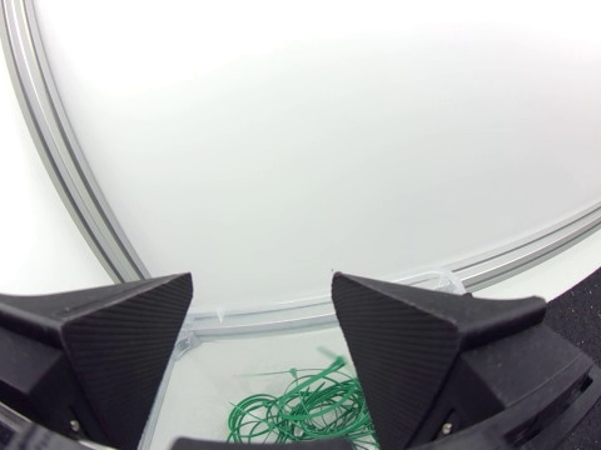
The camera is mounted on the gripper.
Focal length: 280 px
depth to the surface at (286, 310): 411 millimetres.
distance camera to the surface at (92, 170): 283 millimetres.
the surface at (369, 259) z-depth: 385 millimetres.
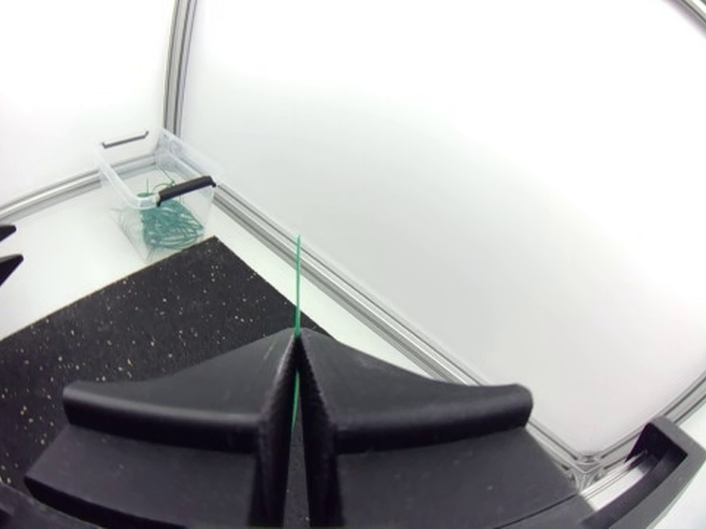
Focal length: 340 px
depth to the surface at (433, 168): 483 millimetres.
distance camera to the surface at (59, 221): 534 millimetres.
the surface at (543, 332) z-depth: 488 millimetres.
